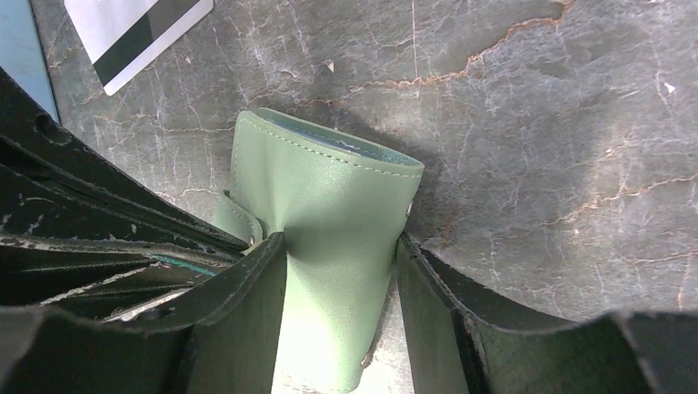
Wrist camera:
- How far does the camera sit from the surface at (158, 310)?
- The depth is 0.078 meters.
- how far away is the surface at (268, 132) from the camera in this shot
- It's roughly 0.139 meters from the lens.
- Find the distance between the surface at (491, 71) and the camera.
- It's about 0.125 meters away.
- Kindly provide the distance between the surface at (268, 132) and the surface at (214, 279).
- Close to 0.060 meters.
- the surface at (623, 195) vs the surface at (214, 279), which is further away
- I think the surface at (623, 195).
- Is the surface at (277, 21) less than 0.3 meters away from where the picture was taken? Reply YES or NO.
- YES.
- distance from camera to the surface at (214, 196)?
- About 0.189 meters.
